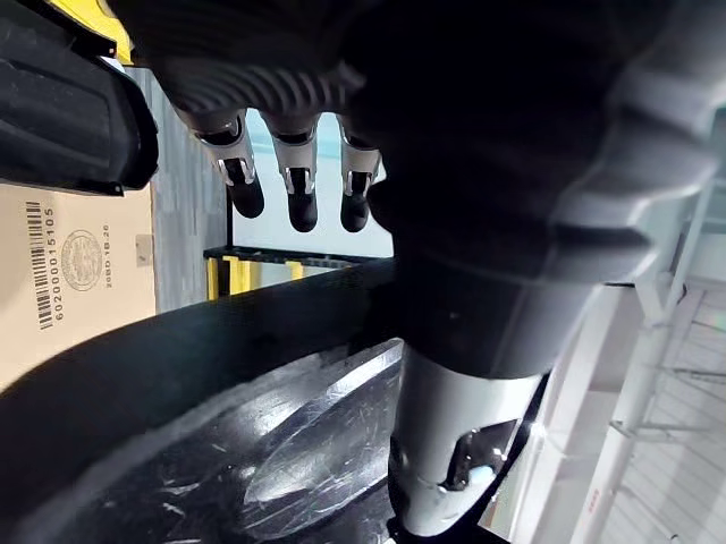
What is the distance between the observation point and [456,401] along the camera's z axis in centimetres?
7.7

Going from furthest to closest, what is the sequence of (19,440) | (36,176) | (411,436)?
1. (36,176)
2. (411,436)
3. (19,440)

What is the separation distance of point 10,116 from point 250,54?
1.099 feet

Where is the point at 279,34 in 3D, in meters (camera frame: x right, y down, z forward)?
(-0.016, -0.044, 0.061)

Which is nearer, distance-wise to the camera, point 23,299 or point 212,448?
point 212,448

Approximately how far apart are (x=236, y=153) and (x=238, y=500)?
0.129 meters

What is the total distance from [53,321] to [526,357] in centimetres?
44.0

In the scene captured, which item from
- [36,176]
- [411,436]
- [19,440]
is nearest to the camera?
[19,440]

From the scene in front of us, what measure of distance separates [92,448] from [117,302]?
0.465m

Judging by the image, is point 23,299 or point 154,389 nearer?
point 154,389

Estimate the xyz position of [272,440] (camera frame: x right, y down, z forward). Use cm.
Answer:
(-2.6, 4.3, 9.2)

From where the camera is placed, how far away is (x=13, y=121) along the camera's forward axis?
26.3 centimetres

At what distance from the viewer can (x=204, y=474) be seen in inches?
2.83

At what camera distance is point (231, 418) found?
0.072 m

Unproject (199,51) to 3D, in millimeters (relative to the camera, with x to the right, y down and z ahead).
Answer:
(-34, -46, 67)

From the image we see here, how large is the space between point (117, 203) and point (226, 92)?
444 millimetres

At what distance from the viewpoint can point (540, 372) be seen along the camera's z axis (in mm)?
74

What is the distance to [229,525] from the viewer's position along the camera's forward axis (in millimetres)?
127

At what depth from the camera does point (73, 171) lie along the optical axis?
32.8 cm

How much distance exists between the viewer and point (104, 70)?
355 millimetres

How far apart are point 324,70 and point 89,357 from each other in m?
0.073

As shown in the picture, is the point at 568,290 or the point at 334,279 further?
the point at 334,279

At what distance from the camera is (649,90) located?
4.3 centimetres
